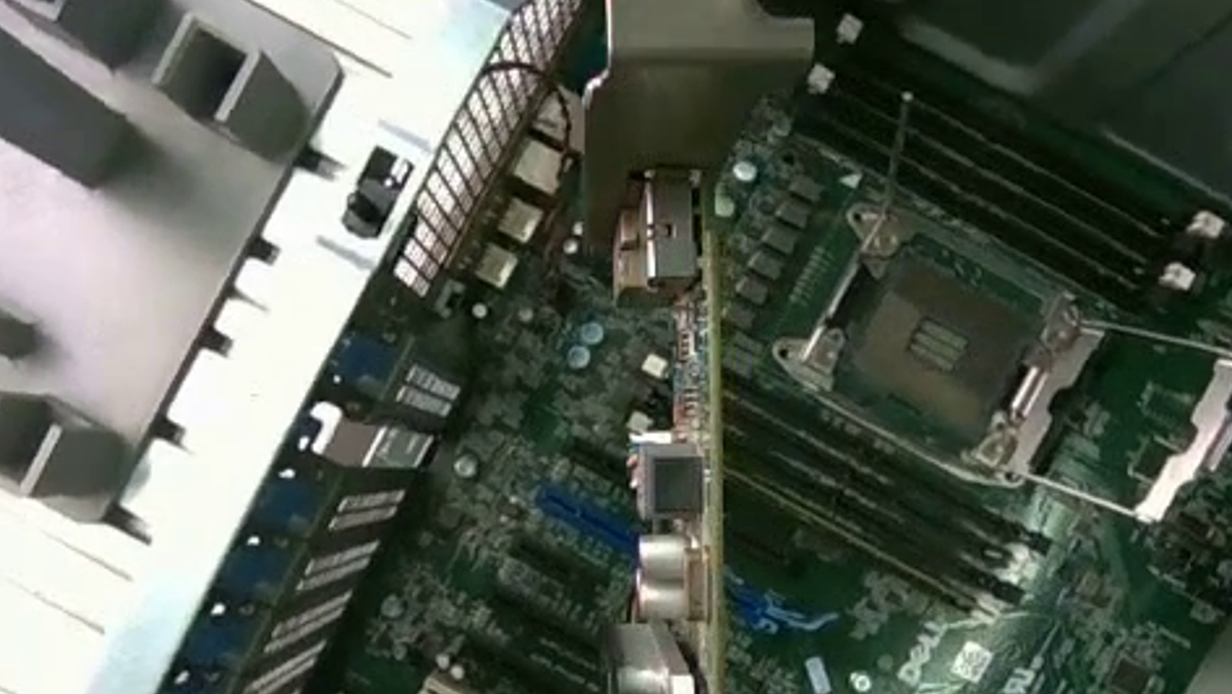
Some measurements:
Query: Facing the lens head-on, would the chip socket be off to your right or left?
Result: Left.
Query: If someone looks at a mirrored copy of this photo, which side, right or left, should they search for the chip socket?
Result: Left.
